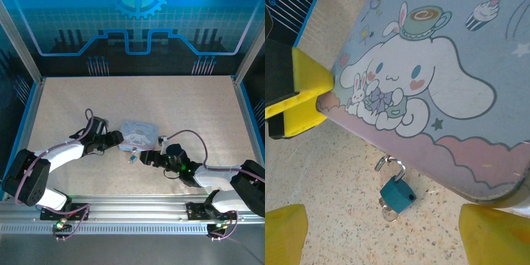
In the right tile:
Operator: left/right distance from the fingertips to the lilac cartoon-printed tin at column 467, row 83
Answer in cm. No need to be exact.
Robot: 4 cm right.
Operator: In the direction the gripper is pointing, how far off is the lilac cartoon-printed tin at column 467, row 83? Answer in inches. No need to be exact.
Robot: 1 in.
